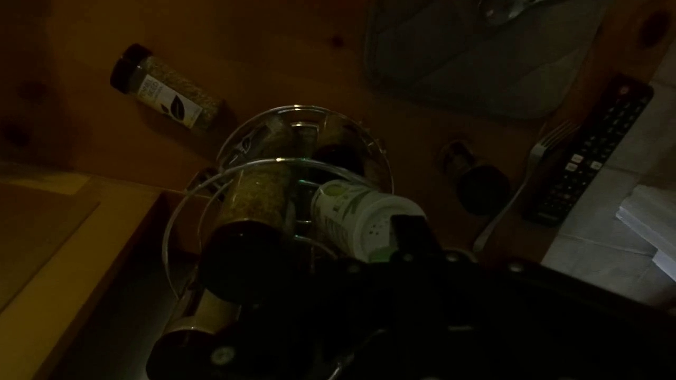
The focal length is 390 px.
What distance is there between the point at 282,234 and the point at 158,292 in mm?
317

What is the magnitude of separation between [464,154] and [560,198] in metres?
0.140

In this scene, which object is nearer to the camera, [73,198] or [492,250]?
[73,198]

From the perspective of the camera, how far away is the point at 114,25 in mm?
351

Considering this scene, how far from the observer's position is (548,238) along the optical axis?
48.0cm

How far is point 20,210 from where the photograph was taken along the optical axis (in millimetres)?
351

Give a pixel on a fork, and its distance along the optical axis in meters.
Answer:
(528, 173), 0.432 meters

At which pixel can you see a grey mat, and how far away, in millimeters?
(476,63), 368 millimeters

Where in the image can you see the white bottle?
(343, 214)

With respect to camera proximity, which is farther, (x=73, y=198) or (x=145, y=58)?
(x=73, y=198)

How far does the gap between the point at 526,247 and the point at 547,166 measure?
11.5cm

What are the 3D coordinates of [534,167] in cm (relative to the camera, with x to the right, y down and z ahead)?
(21.5, -2.8, 43.0)

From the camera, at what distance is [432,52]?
0.363m

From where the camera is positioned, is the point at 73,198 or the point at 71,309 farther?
the point at 73,198

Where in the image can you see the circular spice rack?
[288,159]

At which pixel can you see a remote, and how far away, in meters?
(591,153), 0.399 meters

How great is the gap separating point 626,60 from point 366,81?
25.4 cm

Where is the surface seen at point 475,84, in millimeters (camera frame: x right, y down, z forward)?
(131, -106, 378)

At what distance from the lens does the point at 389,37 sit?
0.357 meters

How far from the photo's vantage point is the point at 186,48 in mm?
362

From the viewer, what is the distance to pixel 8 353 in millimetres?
250

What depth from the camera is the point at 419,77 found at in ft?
1.229
